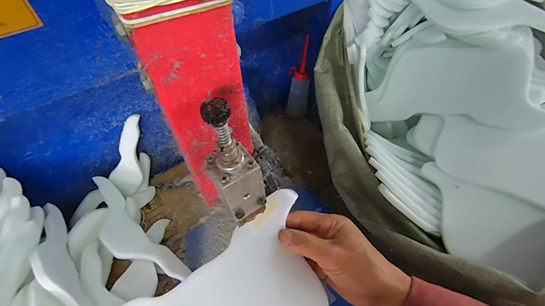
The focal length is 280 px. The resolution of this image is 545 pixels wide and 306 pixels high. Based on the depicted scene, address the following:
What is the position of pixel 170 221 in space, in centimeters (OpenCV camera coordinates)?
(-19.8, 13.4, 54.2)

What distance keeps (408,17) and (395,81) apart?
124 mm

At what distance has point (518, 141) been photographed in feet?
1.262

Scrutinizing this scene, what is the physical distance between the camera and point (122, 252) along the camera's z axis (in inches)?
17.21

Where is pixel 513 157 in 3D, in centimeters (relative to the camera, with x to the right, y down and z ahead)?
(34.2, 0.6, 39.5)

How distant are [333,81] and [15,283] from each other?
0.531 metres

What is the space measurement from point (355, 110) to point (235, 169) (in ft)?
0.970

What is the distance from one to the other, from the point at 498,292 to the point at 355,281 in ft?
0.492

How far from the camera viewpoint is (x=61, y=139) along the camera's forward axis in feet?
1.476

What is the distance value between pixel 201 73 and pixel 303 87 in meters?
0.498

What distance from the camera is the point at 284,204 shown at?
12.83 inches

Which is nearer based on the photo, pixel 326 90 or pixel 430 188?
pixel 430 188

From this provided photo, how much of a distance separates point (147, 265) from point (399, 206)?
391 millimetres

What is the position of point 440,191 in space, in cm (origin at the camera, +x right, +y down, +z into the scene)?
(24.1, 5.5, 39.9)

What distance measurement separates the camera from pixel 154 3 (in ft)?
0.452

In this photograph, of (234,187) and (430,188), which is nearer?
(234,187)

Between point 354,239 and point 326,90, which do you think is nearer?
point 354,239

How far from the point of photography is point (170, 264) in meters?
0.458

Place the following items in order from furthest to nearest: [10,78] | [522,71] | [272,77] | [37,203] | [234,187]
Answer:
[272,77]
[37,203]
[522,71]
[10,78]
[234,187]

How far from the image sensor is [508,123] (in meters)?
0.385

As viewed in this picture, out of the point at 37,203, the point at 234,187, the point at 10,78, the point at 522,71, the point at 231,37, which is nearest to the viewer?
the point at 231,37

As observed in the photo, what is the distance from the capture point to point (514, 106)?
15.04 inches

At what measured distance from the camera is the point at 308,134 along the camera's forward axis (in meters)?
0.659
